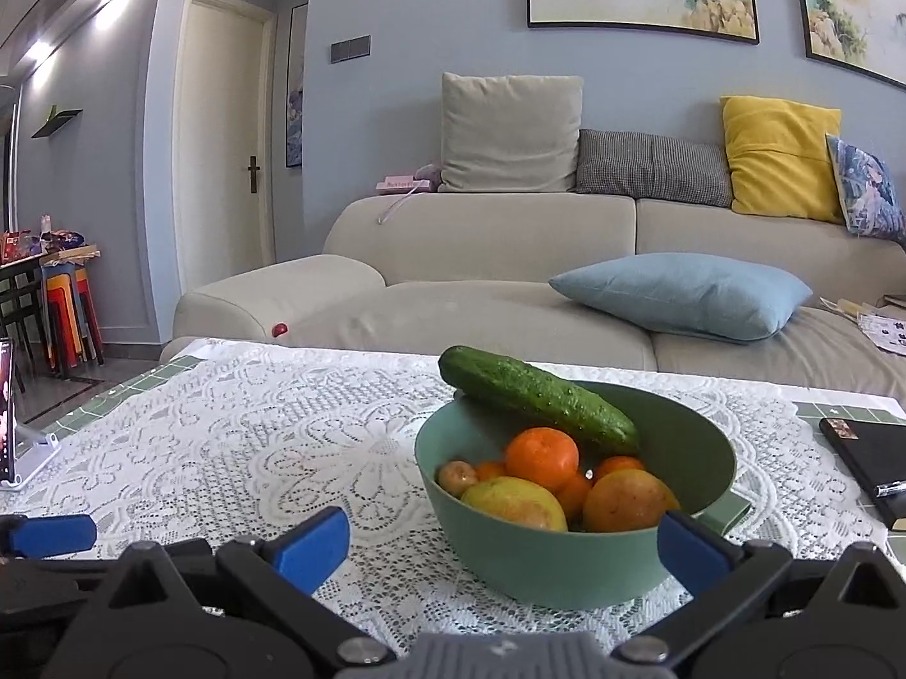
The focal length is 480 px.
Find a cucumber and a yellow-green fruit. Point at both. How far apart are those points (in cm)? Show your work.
Cucumber: pixel (499, 381), depth ≈ 33.0 cm
Yellow-green fruit: pixel (524, 502), depth ≈ 26.2 cm
Gap in the image plane ≈ 7.1 cm
Depth gap = 33.0 - 26.2 = 6.8 cm
Straight-line distance = sqrt(gap in the image plane^2 + depth gap^2) = sqrt(7.1^2 + 6.8^2) = 9.8 cm
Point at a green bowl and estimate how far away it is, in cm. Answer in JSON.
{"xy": [574, 571], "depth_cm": 22.1}
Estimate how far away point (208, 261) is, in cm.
236.3
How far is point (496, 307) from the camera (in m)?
0.919
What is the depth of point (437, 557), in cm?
30.4
